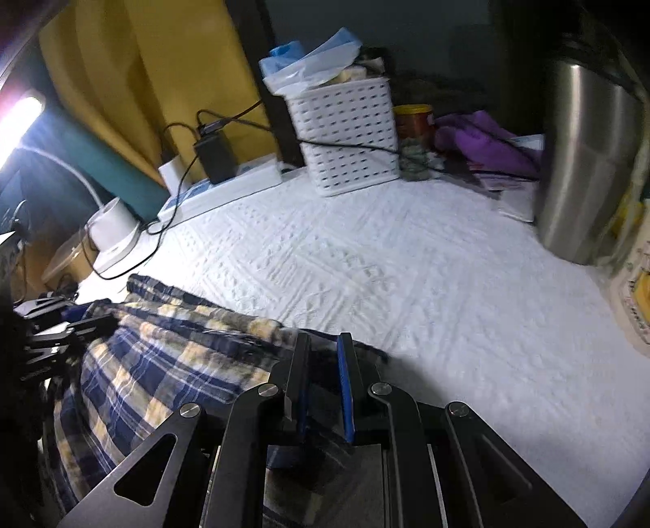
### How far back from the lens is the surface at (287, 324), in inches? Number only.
6.4

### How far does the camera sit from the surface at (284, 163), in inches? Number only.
13.0

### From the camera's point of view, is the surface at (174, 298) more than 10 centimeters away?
yes

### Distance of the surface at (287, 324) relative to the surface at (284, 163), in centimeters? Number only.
25.8

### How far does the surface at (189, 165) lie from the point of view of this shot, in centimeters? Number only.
29.8

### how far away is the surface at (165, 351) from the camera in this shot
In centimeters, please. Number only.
14.2

